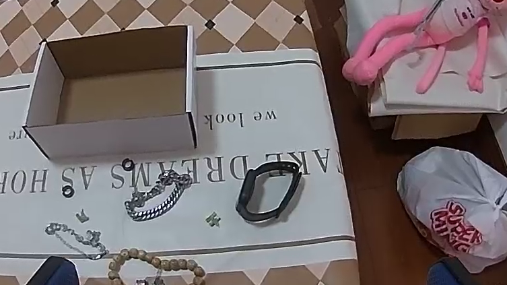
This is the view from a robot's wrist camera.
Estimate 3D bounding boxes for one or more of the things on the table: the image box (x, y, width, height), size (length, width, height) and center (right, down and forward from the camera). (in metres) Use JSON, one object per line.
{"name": "open cardboard box", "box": [24, 26, 173, 134], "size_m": [0.188, 0.136, 0.069], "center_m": [-0.156, -0.055, 0.442]}

